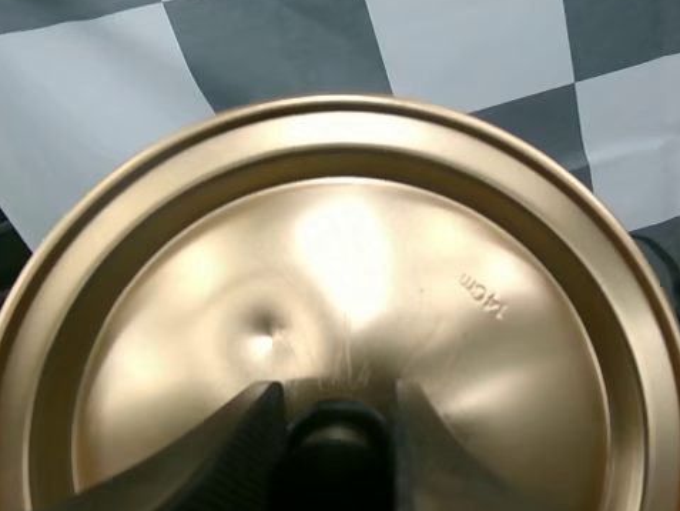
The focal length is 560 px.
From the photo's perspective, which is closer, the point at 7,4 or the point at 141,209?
the point at 141,209

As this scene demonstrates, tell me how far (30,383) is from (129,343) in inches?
0.95

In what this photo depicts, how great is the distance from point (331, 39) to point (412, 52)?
70 millimetres

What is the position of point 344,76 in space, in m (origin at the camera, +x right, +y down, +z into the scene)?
(0.004, -0.156, 0.486)

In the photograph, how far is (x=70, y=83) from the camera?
49.7 centimetres

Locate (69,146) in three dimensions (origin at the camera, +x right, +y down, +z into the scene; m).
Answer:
(-0.241, -0.097, 0.520)

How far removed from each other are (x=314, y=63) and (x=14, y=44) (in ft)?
0.803

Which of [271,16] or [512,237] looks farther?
[271,16]

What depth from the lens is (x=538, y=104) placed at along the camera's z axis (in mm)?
485

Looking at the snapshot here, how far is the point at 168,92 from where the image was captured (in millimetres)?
495

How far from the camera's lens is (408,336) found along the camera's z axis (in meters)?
0.144

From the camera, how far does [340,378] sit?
14.3 cm

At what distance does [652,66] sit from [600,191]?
119 mm

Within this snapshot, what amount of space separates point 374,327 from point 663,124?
464 millimetres

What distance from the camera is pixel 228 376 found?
0.146m

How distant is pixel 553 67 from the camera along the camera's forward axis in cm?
47.0

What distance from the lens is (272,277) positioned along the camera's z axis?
0.489 ft

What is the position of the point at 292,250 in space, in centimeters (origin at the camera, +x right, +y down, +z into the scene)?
(-1.2, -0.1, 15.0)

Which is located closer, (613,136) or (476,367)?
(476,367)

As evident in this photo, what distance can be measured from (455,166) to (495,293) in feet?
0.116

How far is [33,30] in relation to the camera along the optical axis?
1.573ft
